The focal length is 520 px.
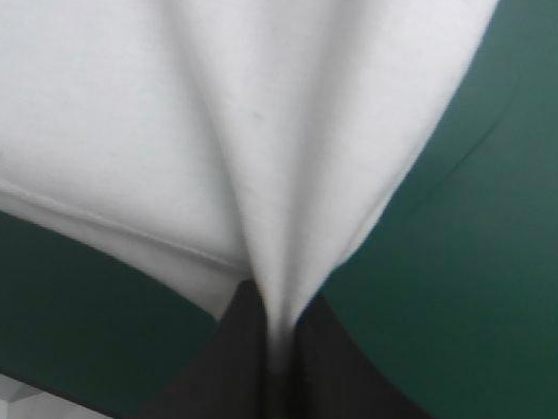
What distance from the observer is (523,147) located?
0.157 m

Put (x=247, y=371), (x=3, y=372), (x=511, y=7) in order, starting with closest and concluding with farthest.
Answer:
1. (x=247, y=371)
2. (x=511, y=7)
3. (x=3, y=372)

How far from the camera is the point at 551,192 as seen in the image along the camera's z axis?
0.161 meters

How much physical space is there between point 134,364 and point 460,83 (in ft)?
0.472

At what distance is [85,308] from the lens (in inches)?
7.23

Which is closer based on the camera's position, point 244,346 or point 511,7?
point 244,346

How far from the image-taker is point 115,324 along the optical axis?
0.607ft

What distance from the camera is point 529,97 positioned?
0.152 metres

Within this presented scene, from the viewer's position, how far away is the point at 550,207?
0.163 m

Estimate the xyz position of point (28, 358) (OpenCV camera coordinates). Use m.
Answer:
(-0.090, 0.053, 0.191)

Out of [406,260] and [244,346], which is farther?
[406,260]

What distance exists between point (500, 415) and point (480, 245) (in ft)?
0.209

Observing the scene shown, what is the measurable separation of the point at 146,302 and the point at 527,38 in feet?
0.474

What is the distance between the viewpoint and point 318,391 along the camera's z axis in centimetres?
7.8

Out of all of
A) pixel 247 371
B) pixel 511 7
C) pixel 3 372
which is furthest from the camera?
pixel 3 372

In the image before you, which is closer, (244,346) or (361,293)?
(244,346)

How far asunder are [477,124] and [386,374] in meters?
0.089

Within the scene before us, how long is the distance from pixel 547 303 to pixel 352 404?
0.125 metres

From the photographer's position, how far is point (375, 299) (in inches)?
6.92

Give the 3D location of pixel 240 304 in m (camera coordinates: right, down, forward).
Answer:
(-0.008, 0.019, 0.105)

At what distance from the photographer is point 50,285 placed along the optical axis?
182mm

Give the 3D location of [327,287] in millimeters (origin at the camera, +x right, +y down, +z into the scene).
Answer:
(16, 26, 176)
